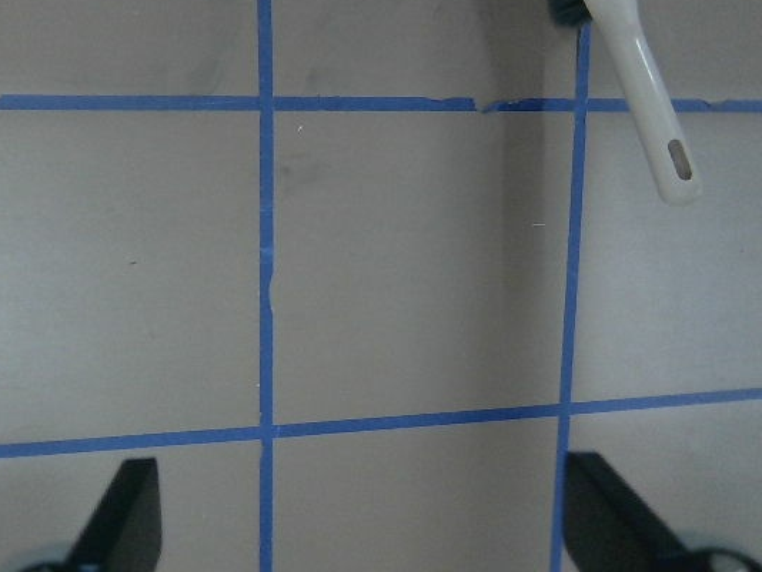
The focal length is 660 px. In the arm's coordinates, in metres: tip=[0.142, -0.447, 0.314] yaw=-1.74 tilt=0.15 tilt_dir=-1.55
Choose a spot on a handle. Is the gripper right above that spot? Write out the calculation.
Handle: pixel (665, 144)
Where the gripper would land: (263, 283)
Offset right in the picture ~ 0.256 m
Offset up in the picture ~ 0.092 m
Picture right, in the arm's axes = (cos(yaw), sin(yaw)) = (cos(-1.74), sin(-1.74)) = (-0.168, -0.986)
Picture up, in the arm's axes = (-sin(yaw), cos(yaw)) = (0.986, -0.168)
Move = offset right * picture right + offset up * picture up = 0.256 * (-0.168, -0.986) + 0.092 * (0.986, -0.168) = (0.048, -0.268) m
Goal = tip + move = (0.142, -0.447) + (0.048, -0.268) = (0.190, -0.715) m
Length of the move = sqrt(0.048**2 + (-0.268)**2) = 0.272 m
Lined up (within 0.02 m)? 0.272 >= 0.02, so no
